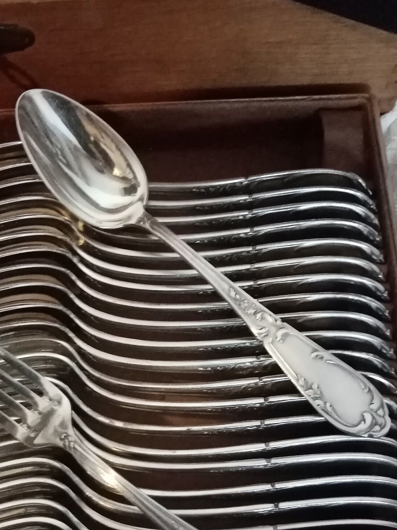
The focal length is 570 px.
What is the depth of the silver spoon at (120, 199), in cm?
24.8
